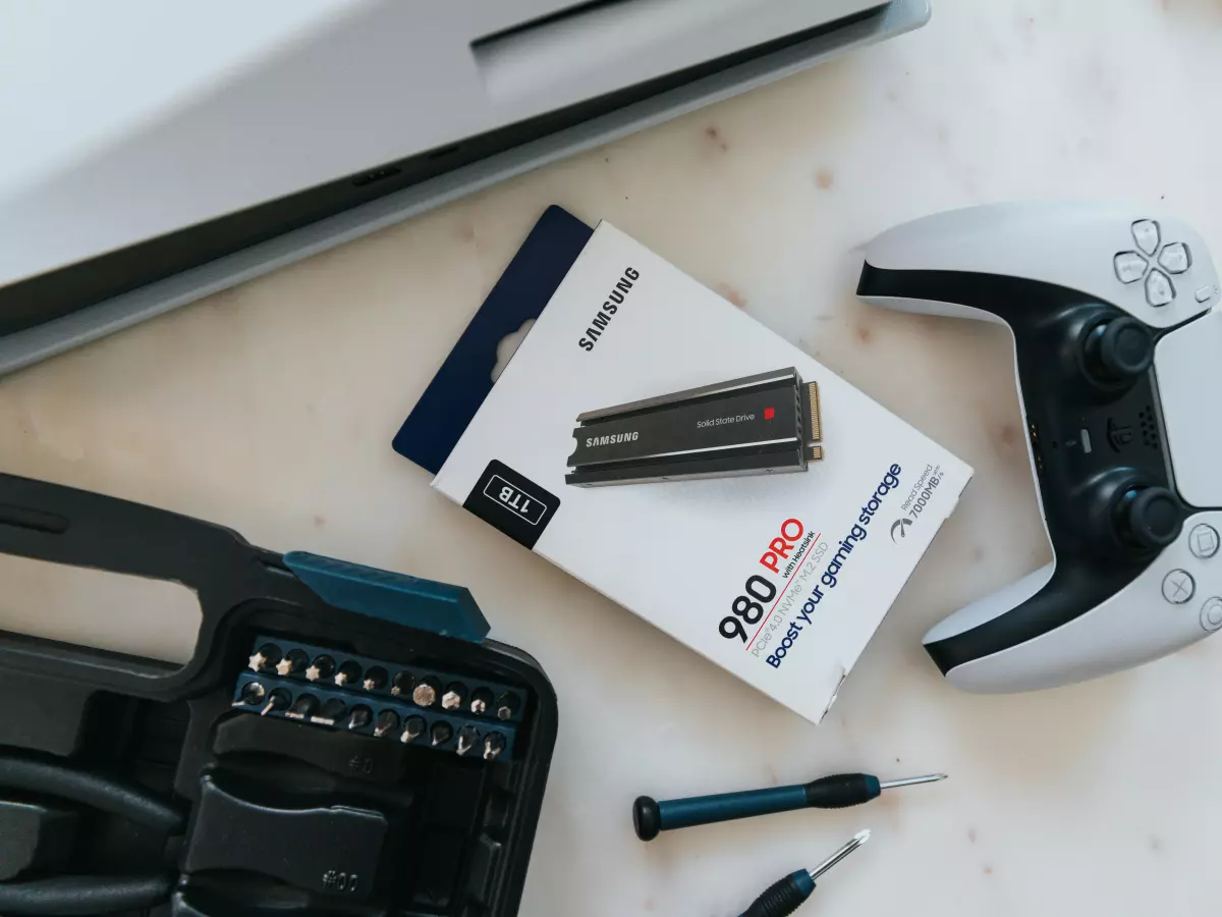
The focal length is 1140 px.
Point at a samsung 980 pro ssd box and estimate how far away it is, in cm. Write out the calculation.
Position in the image: (683, 463)
Opposite edges: (473, 325), (893, 599)
Span in the image = sqrt((893 - 473)^2 + (599 - 325)^2) = 501 px
True span ≈ 16.5 cm
Depth = focal length * true span / span in the image = 1140 * 16.5 / 501 = 37.5 cm
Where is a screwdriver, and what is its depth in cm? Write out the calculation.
Position in the image: (762, 801)
Opposite edges: (631, 820), (945, 776)
Span in the image = sqrt((945 - 631)^2 + (820 - 776)^2) = 317 px
True span ≈ 10.4 cm
Depth = focal length * true span / span in the image = 1140 * 10.4 / 317 = 37.4 cm
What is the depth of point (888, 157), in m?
0.404
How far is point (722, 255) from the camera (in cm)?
39.7
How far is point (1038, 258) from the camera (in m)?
0.369
